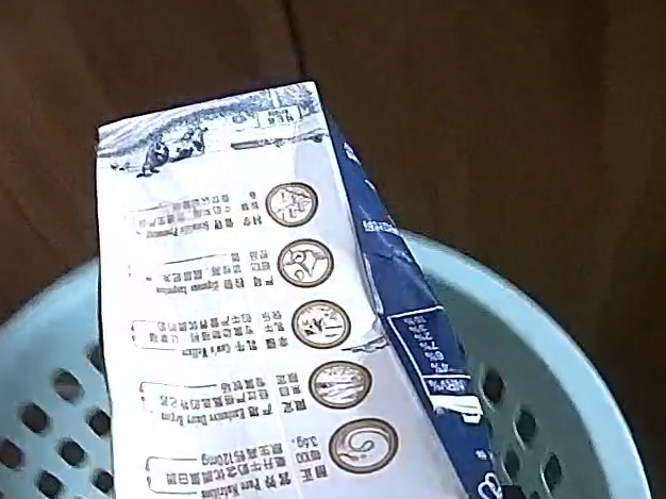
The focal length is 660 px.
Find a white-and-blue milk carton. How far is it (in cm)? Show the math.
Pixel: (275, 398)
Edges: (113, 448), (464, 373)
Size in pixels = √((464 - 113)² + (448 - 373)²) = 359 px
Physical size ≈ 5.8 cm
Depth = focal length × physical size / size in pixels = 660 × 5.8 / 359 = 10.7 cm
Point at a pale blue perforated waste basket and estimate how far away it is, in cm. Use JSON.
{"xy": [594, 419], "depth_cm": 18.9}
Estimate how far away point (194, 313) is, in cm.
11.1
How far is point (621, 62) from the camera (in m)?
0.25
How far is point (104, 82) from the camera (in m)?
0.29
